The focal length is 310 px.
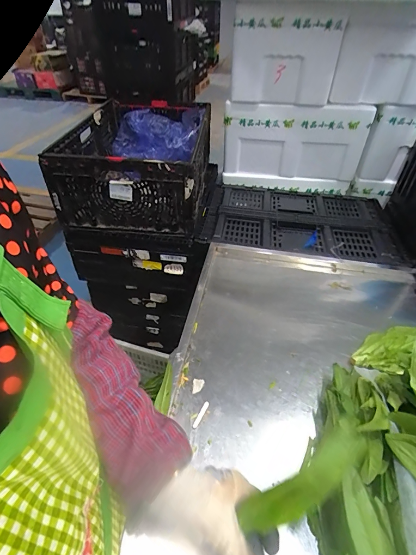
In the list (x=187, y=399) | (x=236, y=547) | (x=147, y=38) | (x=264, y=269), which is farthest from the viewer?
(x=147, y=38)

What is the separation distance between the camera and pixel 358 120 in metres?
0.97

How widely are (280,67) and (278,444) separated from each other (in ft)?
3.27

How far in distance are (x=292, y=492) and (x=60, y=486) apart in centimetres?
23.1

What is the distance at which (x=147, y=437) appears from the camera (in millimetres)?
335

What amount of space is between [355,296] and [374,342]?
6.34 inches

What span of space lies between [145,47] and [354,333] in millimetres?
1776

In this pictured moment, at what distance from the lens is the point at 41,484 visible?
0.18 meters

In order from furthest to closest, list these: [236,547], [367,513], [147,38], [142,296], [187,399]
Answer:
[147,38] > [142,296] > [187,399] > [367,513] > [236,547]

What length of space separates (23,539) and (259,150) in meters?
1.14

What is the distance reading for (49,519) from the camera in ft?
0.58

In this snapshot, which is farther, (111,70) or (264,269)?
(111,70)

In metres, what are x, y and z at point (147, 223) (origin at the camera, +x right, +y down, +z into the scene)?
(-0.175, -0.156, 0.899)

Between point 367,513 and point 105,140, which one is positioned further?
point 105,140

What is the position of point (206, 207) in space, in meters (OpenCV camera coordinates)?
(-0.005, -0.231, 1.038)

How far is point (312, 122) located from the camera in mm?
1009

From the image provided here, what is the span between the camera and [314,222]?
0.98 meters

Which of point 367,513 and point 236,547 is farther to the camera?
point 367,513

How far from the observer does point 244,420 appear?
0.52 metres

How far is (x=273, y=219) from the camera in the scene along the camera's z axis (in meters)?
1.00

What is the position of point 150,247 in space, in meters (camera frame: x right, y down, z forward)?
(-0.173, -0.090, 0.928)

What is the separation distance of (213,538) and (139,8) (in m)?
2.06

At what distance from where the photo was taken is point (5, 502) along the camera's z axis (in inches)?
6.12
